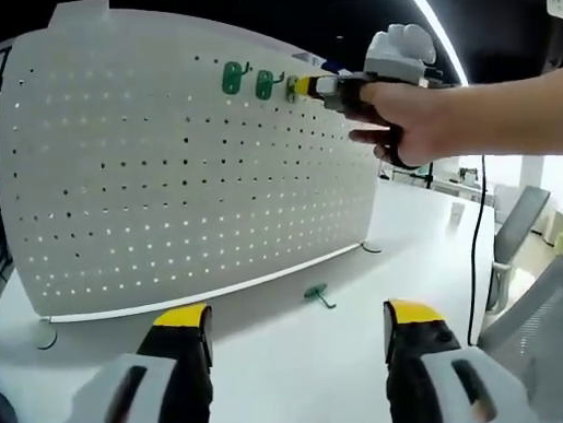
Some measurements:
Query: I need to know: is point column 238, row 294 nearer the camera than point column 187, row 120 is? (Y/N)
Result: N
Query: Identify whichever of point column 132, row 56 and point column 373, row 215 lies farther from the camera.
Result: point column 373, row 215
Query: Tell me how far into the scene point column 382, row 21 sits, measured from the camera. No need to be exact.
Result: 202 cm
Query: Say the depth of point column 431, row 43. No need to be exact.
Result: 15 cm
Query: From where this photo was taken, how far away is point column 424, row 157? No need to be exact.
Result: 18 cm
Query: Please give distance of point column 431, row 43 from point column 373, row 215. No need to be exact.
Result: 73 cm
